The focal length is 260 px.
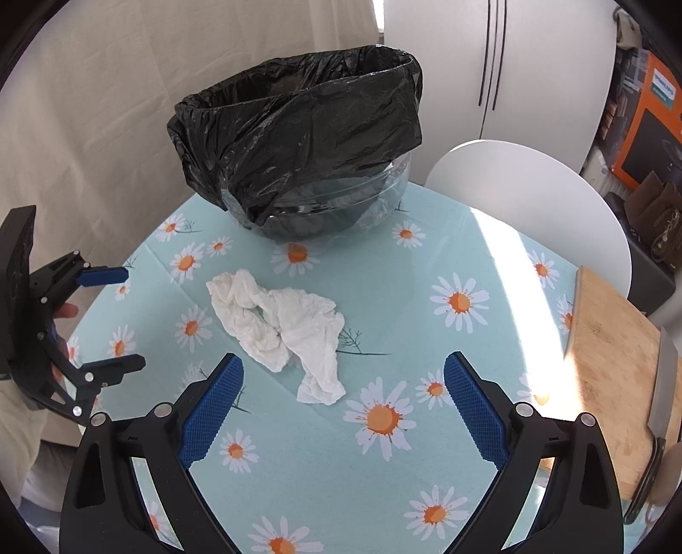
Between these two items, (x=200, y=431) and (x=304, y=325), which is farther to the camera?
(x=304, y=325)

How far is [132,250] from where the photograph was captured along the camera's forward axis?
50.3 cm

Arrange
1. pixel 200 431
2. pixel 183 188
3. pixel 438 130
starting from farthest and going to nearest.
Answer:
pixel 438 130 > pixel 183 188 > pixel 200 431

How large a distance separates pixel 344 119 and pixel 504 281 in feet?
0.763

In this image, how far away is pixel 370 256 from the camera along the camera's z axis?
11.26 inches

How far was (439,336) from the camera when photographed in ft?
0.751

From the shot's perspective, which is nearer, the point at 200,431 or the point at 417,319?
the point at 200,431

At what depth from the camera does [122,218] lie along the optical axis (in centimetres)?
44.3

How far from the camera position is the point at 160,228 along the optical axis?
36.4 centimetres

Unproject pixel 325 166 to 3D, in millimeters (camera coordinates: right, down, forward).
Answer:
(-11, -84, 176)

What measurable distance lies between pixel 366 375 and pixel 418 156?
133.3 cm

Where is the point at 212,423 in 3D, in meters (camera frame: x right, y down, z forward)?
(-0.047, 0.051, 0.078)

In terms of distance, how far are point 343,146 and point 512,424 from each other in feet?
0.609

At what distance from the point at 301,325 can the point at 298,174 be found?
12.8 cm

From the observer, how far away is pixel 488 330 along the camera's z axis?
22.5cm

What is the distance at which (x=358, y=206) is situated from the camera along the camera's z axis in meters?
0.256

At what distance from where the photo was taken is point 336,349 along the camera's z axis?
23.3cm

